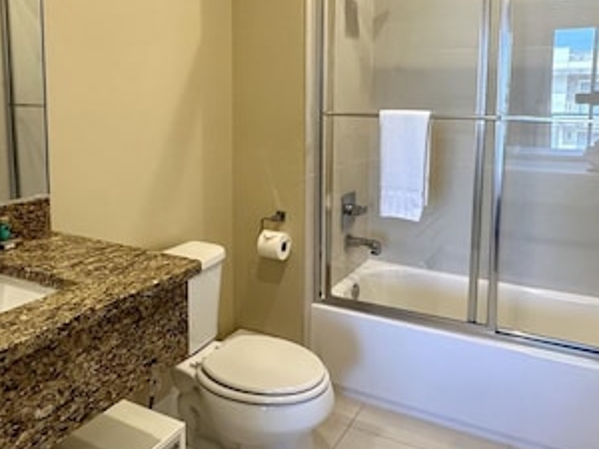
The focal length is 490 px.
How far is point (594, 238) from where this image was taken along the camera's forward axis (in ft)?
7.39

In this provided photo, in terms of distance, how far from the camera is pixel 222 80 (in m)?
2.06

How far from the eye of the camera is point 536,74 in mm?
2134

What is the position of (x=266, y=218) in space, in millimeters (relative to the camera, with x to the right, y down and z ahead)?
(-135, -49, 2192)

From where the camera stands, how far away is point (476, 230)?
6.86 feet

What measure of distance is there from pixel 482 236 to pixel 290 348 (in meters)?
0.93

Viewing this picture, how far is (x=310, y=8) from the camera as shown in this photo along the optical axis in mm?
1896

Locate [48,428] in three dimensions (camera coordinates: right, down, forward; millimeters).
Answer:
(-440, 346, 982)

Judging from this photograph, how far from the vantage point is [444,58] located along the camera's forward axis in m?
2.31

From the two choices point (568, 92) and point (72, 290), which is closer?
point (72, 290)

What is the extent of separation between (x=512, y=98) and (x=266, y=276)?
139 centimetres

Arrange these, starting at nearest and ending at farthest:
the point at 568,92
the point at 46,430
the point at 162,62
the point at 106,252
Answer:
the point at 46,430 < the point at 106,252 < the point at 162,62 < the point at 568,92

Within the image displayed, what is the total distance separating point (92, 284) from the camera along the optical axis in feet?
3.66

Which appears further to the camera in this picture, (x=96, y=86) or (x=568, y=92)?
(x=568, y=92)

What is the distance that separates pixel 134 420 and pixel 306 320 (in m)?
0.96

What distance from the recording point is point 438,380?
202 cm

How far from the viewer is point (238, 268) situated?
2321 mm

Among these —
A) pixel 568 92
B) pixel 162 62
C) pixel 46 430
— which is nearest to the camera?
pixel 46 430

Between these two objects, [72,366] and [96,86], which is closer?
[72,366]

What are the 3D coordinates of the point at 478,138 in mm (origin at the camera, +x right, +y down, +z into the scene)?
(739, -364, 1947)

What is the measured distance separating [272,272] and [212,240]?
300 millimetres

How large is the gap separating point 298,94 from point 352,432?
133cm

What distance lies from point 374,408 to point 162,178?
1.27 m
